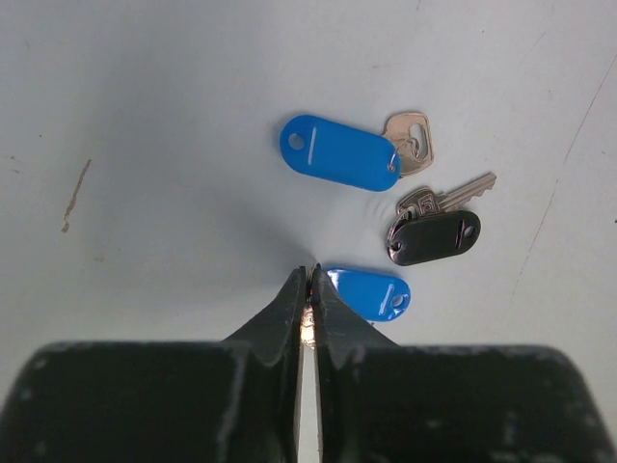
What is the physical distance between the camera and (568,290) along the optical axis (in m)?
0.216

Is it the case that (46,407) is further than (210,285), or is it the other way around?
(210,285)

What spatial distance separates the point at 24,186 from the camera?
4.49 inches

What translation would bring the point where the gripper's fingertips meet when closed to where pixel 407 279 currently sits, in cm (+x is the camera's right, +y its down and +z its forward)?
(4.6, 0.3, 2.5)

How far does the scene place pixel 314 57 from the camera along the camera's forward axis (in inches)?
5.27

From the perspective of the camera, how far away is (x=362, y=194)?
0.155 meters

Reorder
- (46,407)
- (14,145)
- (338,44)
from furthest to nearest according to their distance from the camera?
(338,44) → (14,145) → (46,407)

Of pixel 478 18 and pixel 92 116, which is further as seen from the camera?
pixel 478 18

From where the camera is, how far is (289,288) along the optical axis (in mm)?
120

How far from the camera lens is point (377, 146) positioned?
0.474 feet

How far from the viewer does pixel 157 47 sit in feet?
0.383

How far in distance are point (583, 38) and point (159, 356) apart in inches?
8.67

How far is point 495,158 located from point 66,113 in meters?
0.170

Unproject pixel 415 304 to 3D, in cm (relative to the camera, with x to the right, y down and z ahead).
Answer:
(4.9, 3.3, 18.0)

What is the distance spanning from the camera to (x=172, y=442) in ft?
0.098

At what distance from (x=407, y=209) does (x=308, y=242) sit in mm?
45

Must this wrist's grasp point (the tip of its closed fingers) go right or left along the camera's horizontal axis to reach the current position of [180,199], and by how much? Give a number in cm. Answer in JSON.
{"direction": "left", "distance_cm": 4.4}

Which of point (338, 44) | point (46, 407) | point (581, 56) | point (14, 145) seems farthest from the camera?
point (581, 56)

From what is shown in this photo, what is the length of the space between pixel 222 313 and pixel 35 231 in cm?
6.8

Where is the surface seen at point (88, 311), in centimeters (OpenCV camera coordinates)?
(-7.8, 2.7, 13.0)

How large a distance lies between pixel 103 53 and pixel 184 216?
0.181 feet

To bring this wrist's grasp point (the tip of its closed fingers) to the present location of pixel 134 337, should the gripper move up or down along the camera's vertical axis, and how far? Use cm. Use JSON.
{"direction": "down", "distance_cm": 2.0}

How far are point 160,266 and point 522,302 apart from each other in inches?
7.29

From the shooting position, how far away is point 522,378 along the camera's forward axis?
1.29 inches

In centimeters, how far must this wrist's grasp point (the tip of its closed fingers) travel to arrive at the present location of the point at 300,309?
4.7

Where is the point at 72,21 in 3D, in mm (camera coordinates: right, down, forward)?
(-69, -62, 108)
